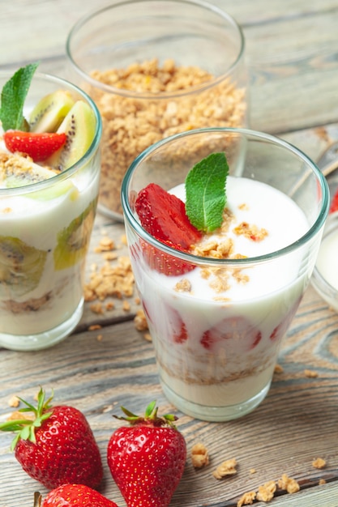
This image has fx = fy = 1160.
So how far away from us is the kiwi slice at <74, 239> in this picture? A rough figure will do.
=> 53 cm
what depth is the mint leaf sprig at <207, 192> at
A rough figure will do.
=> 50 cm
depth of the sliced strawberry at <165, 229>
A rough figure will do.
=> 48 cm
